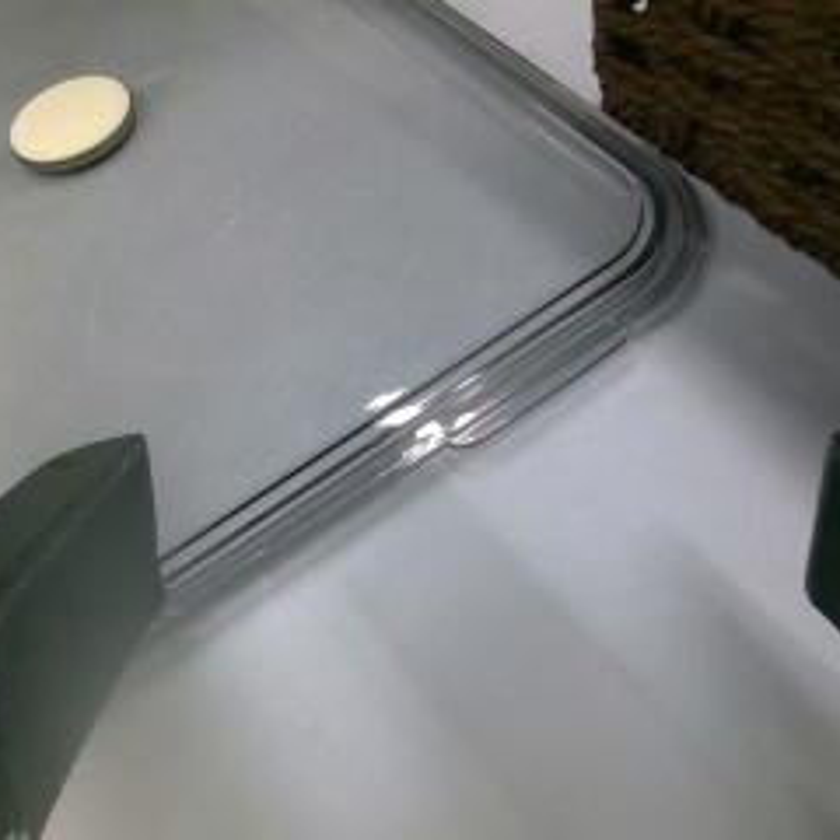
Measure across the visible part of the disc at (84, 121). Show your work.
True size ≈ 3.6 cm
Edges: (13, 145), (136, 104)
Size in pixels = √((136 - 13)² + (145 - 104)²) = 130 px
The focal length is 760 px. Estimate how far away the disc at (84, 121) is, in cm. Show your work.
Depth = focal length · true size / size in pixels = 760 · 3.6 / 130 = 21.0 cm
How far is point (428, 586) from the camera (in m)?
0.130
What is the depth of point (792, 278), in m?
0.149
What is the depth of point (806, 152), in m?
0.136
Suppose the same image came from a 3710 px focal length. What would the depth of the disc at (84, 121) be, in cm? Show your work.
Depth = focal length · true size / size in pixels = 3710 · 3.6 / 130 = 102.7 cm
